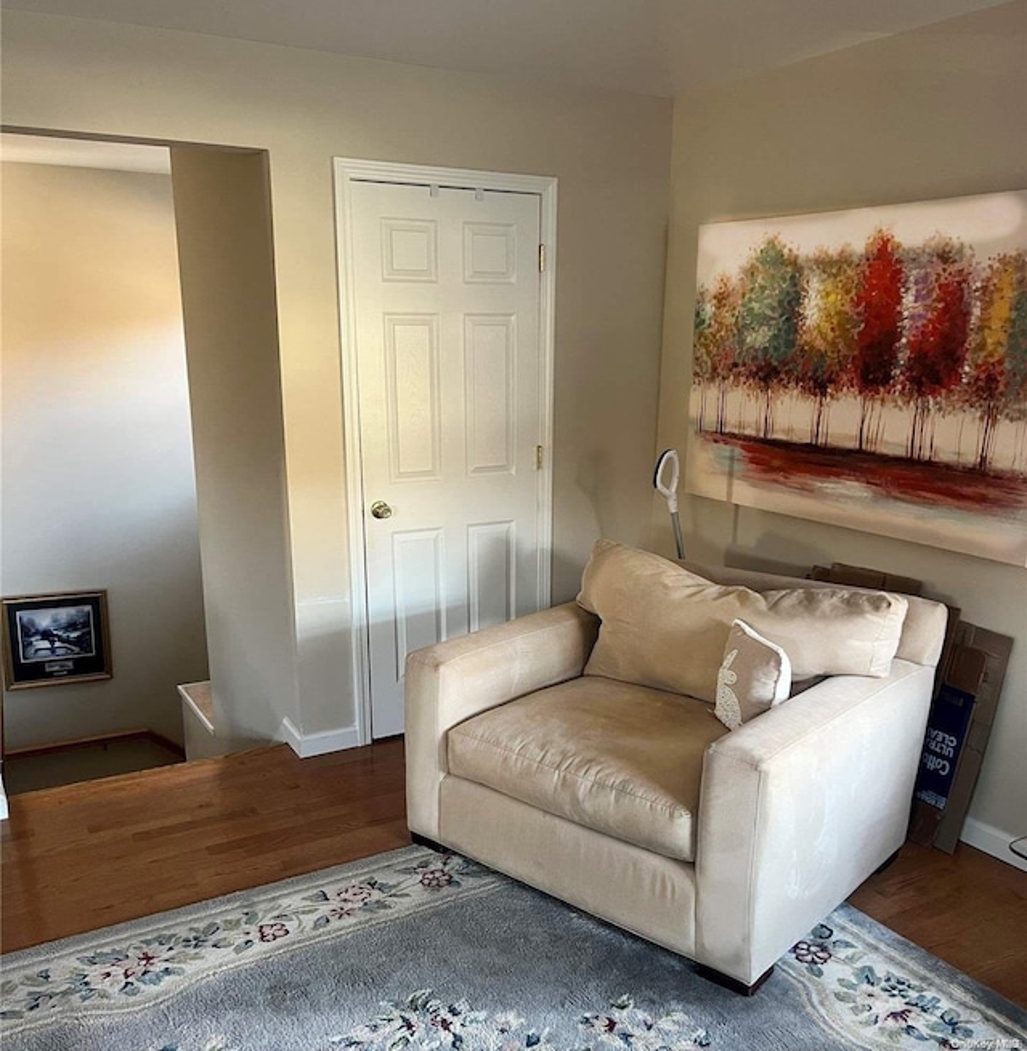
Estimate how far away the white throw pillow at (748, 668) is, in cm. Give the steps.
Endpoints: (736, 620), (736, 729)
Physical size ≈ 26.8 cm
Apparent size = 729 − 620 = 109 px
Focal length ≈ 930 px
Depth = focal length × physical size ÷ apparent size = 930 × 26.8 ÷ 109 = 228.7 cm
